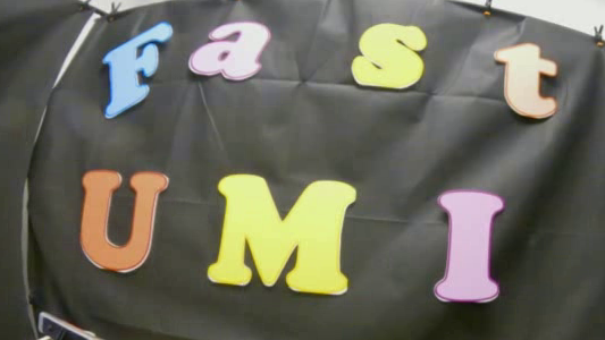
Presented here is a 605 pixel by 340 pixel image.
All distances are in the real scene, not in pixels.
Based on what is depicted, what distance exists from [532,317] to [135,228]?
112.5cm

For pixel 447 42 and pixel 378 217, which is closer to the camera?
pixel 378 217

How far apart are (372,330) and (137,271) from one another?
68.3 cm

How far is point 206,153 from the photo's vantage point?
1.004 m

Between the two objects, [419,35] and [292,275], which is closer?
[292,275]

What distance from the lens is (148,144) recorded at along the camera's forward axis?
1051mm

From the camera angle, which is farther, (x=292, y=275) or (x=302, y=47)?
(x=302, y=47)

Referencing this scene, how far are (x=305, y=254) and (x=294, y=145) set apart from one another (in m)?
0.320

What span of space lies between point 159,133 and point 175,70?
9.81 inches

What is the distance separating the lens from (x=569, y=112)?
2.687 feet

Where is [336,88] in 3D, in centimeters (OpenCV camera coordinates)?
(8.1, -25.9, 100.0)

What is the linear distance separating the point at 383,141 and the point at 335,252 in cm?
34.8

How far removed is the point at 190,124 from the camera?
1.044 m

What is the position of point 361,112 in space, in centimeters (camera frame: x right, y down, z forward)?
(15.0, -17.7, 96.7)

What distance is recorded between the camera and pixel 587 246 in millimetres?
692

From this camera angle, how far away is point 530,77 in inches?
35.41

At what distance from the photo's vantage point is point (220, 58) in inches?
43.78

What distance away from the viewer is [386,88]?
0.980 m

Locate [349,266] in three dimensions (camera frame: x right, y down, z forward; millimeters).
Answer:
(109, 265, 844)

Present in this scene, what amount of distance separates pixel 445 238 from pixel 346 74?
1.930ft

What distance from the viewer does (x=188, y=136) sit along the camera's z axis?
103.2cm
